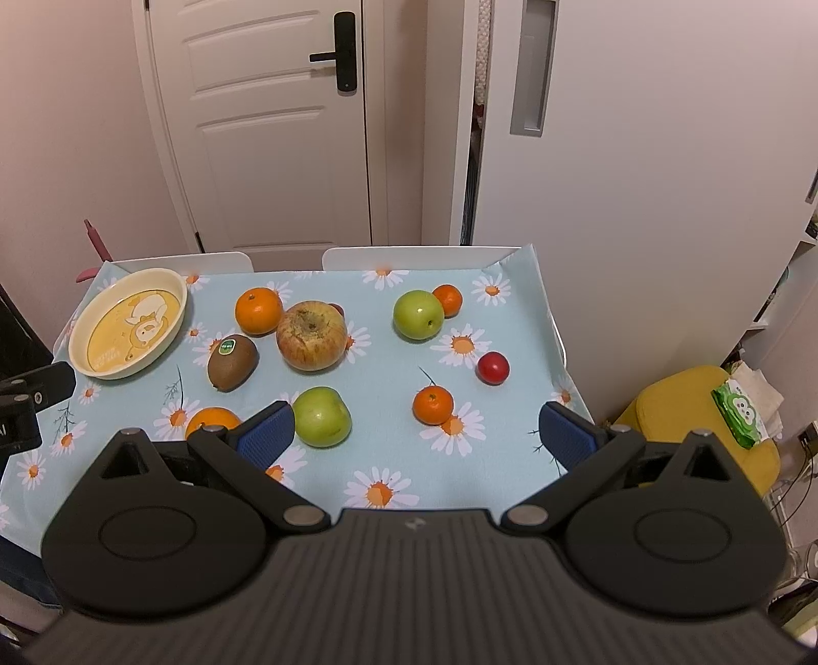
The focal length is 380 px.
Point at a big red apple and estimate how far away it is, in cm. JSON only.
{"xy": [312, 335], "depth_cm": 36.4}
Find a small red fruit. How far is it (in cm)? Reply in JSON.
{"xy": [493, 368], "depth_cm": 37.9}
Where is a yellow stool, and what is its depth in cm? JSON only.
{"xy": [700, 409], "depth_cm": 69.5}
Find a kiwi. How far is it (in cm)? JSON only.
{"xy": [232, 362], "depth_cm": 36.4}
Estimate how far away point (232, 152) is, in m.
1.21
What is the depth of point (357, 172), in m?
1.31
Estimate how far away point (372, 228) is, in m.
1.48
